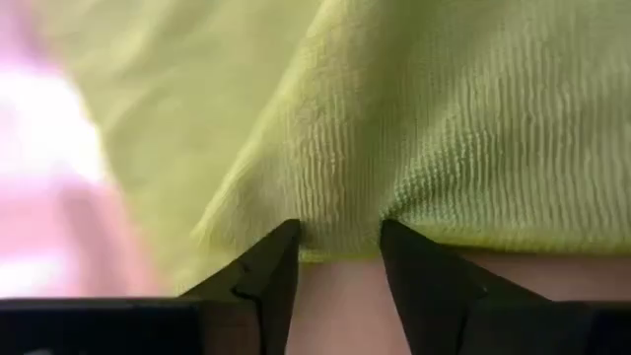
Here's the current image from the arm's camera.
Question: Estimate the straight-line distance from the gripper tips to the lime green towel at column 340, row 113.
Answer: 4.1 cm

